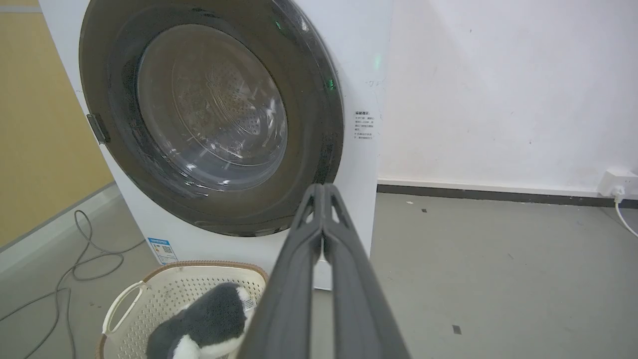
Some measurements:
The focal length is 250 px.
Identify whichever of point x=566, y=318 and point x=127, y=284 lies farther from the camera. Point x=127, y=284.
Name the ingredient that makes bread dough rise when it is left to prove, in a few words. Yeast
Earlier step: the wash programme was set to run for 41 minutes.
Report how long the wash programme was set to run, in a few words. 41 minutes
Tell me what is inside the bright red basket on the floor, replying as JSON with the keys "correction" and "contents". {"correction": "the basket is cream-coloured, not bright red", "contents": "a fluffy dark and white item"}
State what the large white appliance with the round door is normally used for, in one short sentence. It is normally used for washing clothes.
Need depth of point x=390, y=14 from the camera. 31.3 centimeters.
what is distance between point x=252, y=147 and the white washing machine at x=356, y=74 25.8 centimeters.
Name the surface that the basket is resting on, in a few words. A plain grey floor
At what distance from the camera does the white washing machine at x=356, y=74 appear? 35.7 centimeters.
